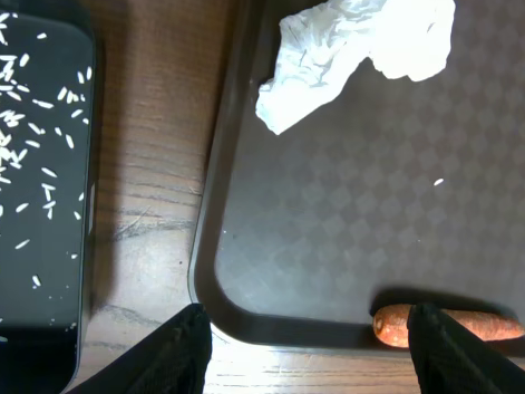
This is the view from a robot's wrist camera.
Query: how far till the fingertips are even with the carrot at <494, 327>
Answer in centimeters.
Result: 11.8 centimeters
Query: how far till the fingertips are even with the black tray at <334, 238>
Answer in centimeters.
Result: 12.3 centimeters
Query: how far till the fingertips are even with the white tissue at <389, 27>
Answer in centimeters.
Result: 12.3 centimeters
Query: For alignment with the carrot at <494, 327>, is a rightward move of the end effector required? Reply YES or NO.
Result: YES
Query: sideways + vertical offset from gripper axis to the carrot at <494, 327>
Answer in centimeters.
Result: right: 13.4 centimeters, down: 12.6 centimeters
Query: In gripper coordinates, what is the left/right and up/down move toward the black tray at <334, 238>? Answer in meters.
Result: right: 0.018 meters, down: 0.054 meters
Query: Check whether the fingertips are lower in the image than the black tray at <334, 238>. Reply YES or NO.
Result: YES
